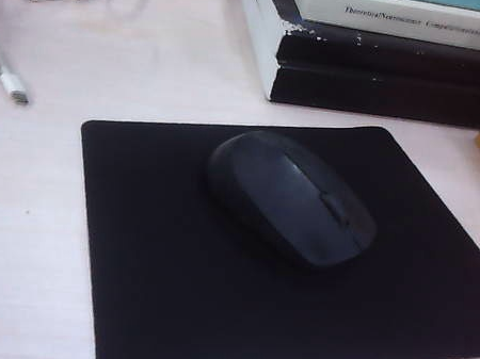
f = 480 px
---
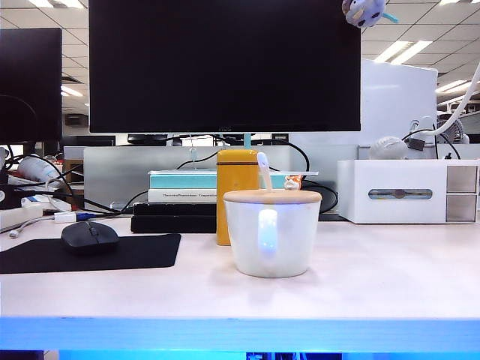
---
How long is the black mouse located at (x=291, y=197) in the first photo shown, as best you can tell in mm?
93
